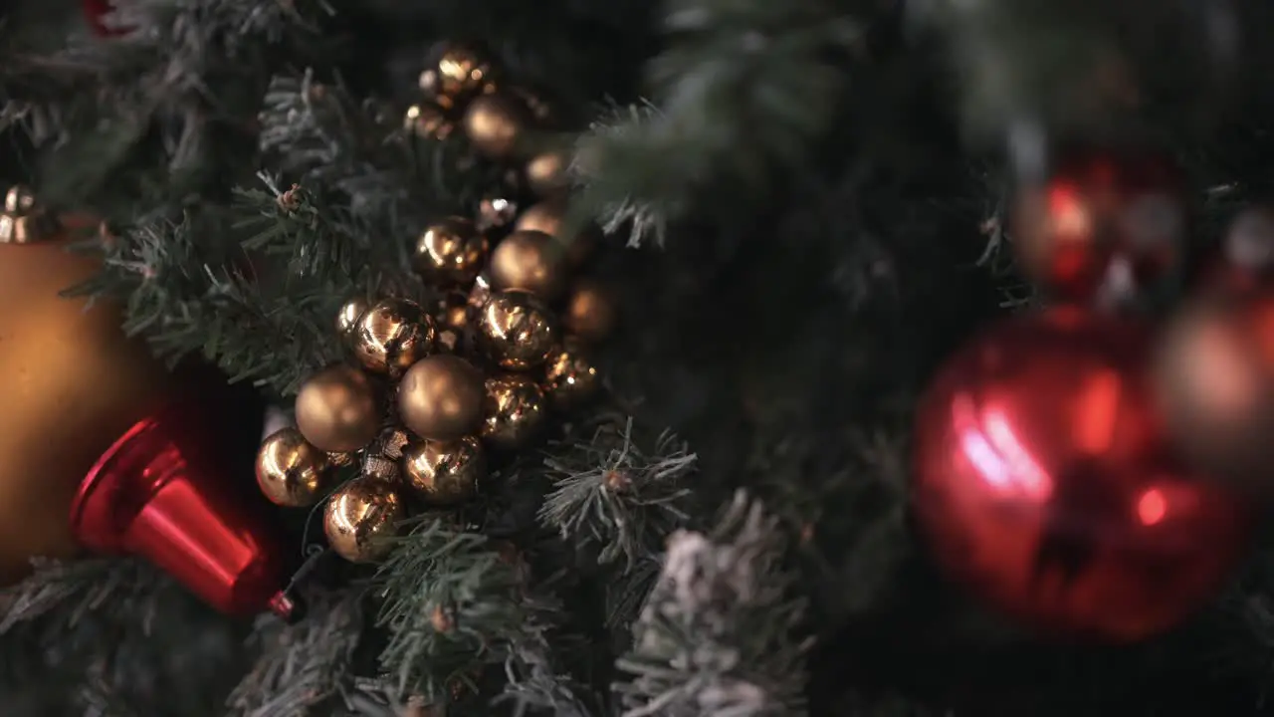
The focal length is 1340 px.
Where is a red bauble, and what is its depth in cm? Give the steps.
Pixel: (1067, 482)
Edge pixels: (964, 350), (1173, 622)
Apparent size = sqrt((1173 - 964)**2 + (622 - 350)**2) = 343 px
Actual size ~ 5.9 cm
Distance = focal length * actual size / apparent size = 1340 * 5.9 / 343 = 23.0 cm
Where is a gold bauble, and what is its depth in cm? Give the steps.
Pixel: (441, 398)
Edge pixels: (406, 426), (477, 368)
Apparent size = sqrt((477 - 406)**2 + (426 - 368)**2) = 92 px
Actual size ~ 1.9 cm
Distance = focal length * actual size / apparent size = 1340 * 1.9 / 92 = 27.7 cm
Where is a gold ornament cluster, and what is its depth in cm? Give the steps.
Pixel: (447, 353)
Edge pixels: (340, 552), (531, 112)
Apparent size = sqrt((531 - 340)**2 + (552 - 112)**2) = 480 px
Actual size ~ 10.5 cm
Distance = focal length * actual size / apparent size = 1340 * 10.5 / 480 = 29.3 cm
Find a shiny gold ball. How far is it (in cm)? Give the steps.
Pixel: (337, 409)
Edge pixels: (326, 368), (349, 450)
Apparent size = sqrt((349 - 326)**2 + (450 - 368)**2) = 85 px
Actual size ~ 1.8 cm
Distance = focal length * actual size / apparent size = 1340 * 1.8 / 85 = 28.4 cm
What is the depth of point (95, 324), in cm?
30.2
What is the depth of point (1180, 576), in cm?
22.8
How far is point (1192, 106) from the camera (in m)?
0.22
